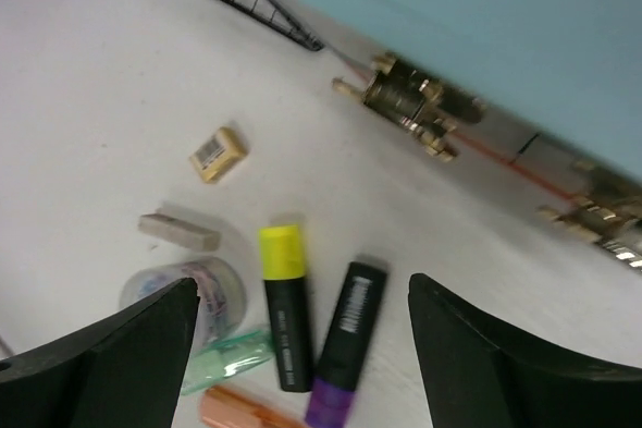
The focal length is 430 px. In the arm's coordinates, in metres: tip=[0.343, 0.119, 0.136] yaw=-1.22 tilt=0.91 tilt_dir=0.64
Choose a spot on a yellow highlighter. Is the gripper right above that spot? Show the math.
Yellow highlighter: at (284, 326)
Going straight down, the gripper lands at: (377, 258)
Gap right in the picture ≈ -0.056 m
Gap up in the picture ≈ -0.041 m
Picture right, in the arm's axes = (cos(yaw), sin(yaw)) = (cos(-1.22), sin(-1.22)) = (0.344, -0.939)
Picture up, in the arm's axes = (-sin(yaw), cos(yaw)) = (0.939, 0.344)
Move = gap right · picture right + gap up · picture up = -0.056 · (0.344, -0.939) + (-0.041) · (0.939, 0.344) = (-0.058, 0.038) m
New position = tip + move = (0.343, 0.119) + (-0.058, 0.038) = (0.285, 0.157) m
Length of the move = √((-0.058)² + 0.038²) = 0.069 m
Lined up (within 0.02 m)? 0.069 ≥ 0.02, so no
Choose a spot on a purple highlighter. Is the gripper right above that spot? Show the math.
Purple highlighter: at (343, 341)
Going straight down, the gripper lands at: (377, 258)
Gap right in the picture ≈ -0.017 m
Gap up in the picture ≈ -0.047 m
Picture right, in the arm's axes = (cos(yaw), sin(yaw)) = (cos(-1.22), sin(-1.22)) = (0.344, -0.939)
Picture up, in the arm's axes = (-sin(yaw), cos(yaw)) = (0.939, 0.344)
Move = gap right · picture right + gap up · picture up = -0.017 · (0.344, -0.939) + (-0.047) · (0.939, 0.344) = (-0.050, 0.000) m
New position = tip + move = (0.343, 0.119) + (-0.050, 0.000) = (0.293, 0.119) m
Length of the move = √((-0.050)² + 0.000²) = 0.050 m
Lined up (within 0.02 m)? 0.050 ≥ 0.02, so no
